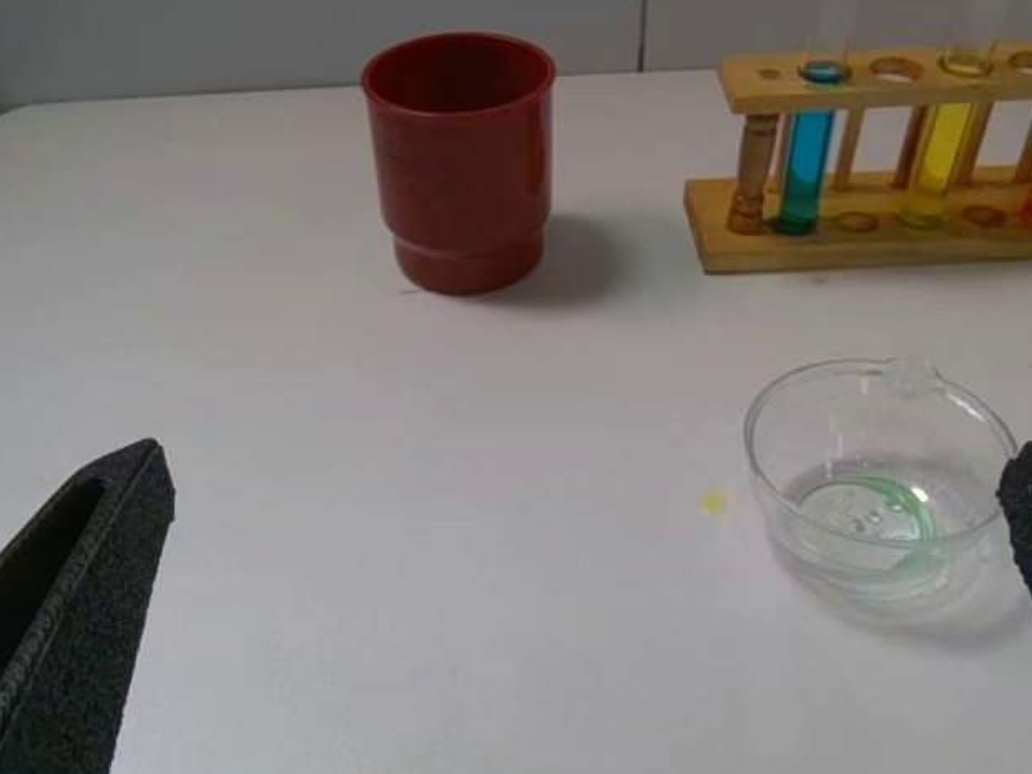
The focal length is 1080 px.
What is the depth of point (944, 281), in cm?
47.9
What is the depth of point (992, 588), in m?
0.359
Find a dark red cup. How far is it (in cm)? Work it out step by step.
Location: (439, 221)
Edge pixels: (457, 34), (457, 293)
Size in the image = 293 - 34 = 259 px
Real size ≈ 11.4 cm
Distance from the camera = focal length × real size / size in the image = 1080 × 11.4 / 259 = 47.5 cm
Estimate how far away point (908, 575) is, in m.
0.351
